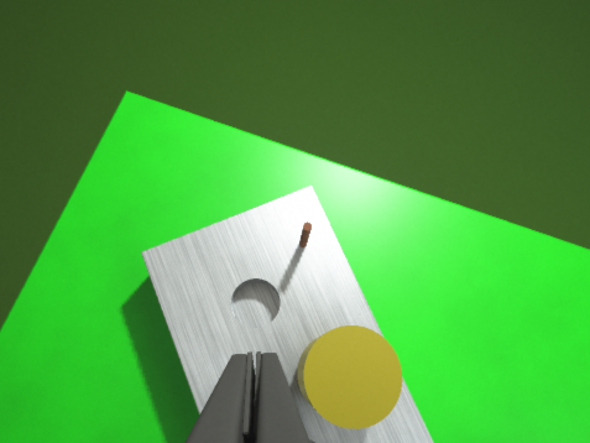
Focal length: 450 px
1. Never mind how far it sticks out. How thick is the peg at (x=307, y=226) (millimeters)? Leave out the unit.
4
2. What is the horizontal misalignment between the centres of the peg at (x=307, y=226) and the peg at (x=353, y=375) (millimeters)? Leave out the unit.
71
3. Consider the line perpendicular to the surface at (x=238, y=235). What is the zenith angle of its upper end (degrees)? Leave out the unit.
0
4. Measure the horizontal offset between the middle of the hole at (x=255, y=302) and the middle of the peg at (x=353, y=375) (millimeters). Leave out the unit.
56
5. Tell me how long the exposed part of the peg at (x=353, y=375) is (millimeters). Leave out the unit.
48
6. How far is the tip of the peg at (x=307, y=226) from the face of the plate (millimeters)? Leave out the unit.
33
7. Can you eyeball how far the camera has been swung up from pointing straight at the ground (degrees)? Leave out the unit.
18
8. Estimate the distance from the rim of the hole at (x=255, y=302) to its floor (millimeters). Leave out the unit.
13
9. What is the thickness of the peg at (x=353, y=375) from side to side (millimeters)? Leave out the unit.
41
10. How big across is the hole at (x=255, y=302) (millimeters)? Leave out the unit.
26
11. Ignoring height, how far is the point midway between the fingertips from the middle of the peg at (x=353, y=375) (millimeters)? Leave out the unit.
37
